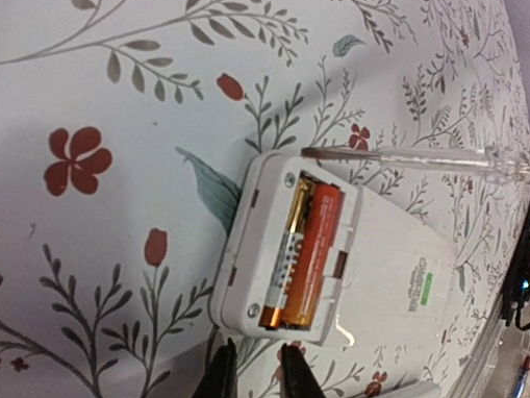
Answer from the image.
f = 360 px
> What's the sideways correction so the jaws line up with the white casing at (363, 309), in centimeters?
3.6 right
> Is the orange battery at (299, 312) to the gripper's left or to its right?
right
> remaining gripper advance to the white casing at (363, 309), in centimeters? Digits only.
2.1
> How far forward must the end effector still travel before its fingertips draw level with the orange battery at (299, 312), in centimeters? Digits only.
0.9
